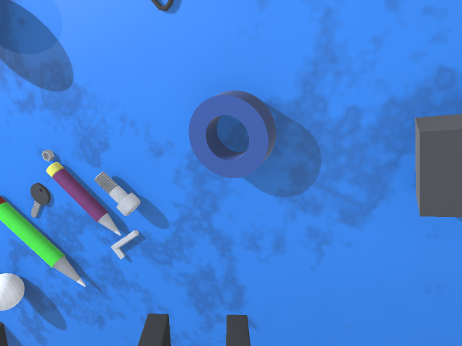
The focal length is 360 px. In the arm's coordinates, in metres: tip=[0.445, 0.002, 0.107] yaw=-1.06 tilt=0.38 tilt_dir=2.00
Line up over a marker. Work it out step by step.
Marker: at (81, 196)
Where the gripper would land: (290, 179)
Offset right in the image ≈ -0.189 m
Offset up in the image ≈ -0.047 m
Image right, in the arm's axes = (cos(yaw), sin(yaw)) = (cos(-1.06), sin(-1.06)) = (0.489, -0.872)
Image up, in the arm's axes = (-sin(yaw), cos(yaw)) = (0.872, 0.489)
Move = offset right × image right + offset up × image up = -0.189 × (0.489, -0.872) + (-0.047) × (0.872, 0.489) = (-0.133, 0.142) m
Target = tip + move = (0.445, 0.002) + (-0.133, 0.142) = (0.312, 0.144) m
Length of the move = √((-0.133)² + 0.142²) = 0.195 m
Lined up already (within 0.02 m)? 0.195 ≥ 0.02, so no
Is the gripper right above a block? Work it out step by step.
Block: at (439, 165)
Where the gripper would land: (290, 179)
Offset right in the image ≈ 0.082 m
Offset up in the image ≈ 0.039 m
Image right, in the arm's axes = (cos(yaw), sin(yaw)) = (cos(-1.06), sin(-1.06)) = (0.489, -0.872)
Image up, in the arm's axes = (-sin(yaw), cos(yaw)) = (0.872, 0.489)
Move = offset right × image right + offset up × image up = 0.082 × (0.489, -0.872) + 0.039 × (0.872, 0.489) = (0.074, -0.052) m
Target = tip + move = (0.445, 0.002) + (0.074, -0.052) = (0.519, -0.050) m
Length of the move = √(0.074² + (-0.052)²) = 0.090 m
Lined up (within 0.02 m)? 0.090 ≥ 0.02, so no
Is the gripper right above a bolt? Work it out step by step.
Bolt: at (118, 194)
Where the gripper would land: (290, 179)
Offset right in the image ≈ -0.146 m
Offset up in the image ≈ -0.035 m
Image right, in the arm's axes = (cos(yaw), sin(yaw)) = (cos(-1.06), sin(-1.06)) = (0.489, -0.872)
Image up, in the arm's axes = (-sin(yaw), cos(yaw)) = (0.872, 0.489)
Move = offset right × image right + offset up × image up = -0.146 × (0.489, -0.872) + (-0.035) × (0.872, 0.489) = (-0.102, 0.110) m
Target = tip + move = (0.445, 0.002) + (-0.102, 0.110) = (0.343, 0.112) m
Length of the move = √((-0.102)² + 0.110²) = 0.150 m
Lined up (within 0.02 m)? 0.150 ≥ 0.02, so no
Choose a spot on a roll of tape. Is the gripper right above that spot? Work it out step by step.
Roll of tape: at (212, 144)
Where the gripper would land: (290, 179)
Offset right in the image ≈ -0.056 m
Offset up in the image ≈ 0.023 m
Image right, in the arm's axes = (cos(yaw), sin(yaw)) = (cos(-1.06), sin(-1.06)) = (0.489, -0.872)
Image up, in the arm's axes = (-sin(yaw), cos(yaw)) = (0.872, 0.489)
Move = offset right × image right + offset up × image up = -0.056 × (0.489, -0.872) + 0.023 × (0.872, 0.489) = (-0.007, 0.060) m
Target = tip + move = (0.445, 0.002) + (-0.007, 0.060) = (0.438, 0.062) m
Length of the move = √((-0.007)² + 0.060²) = 0.060 m
Lined up (within 0.02 m)? 0.060 ≥ 0.02, so no
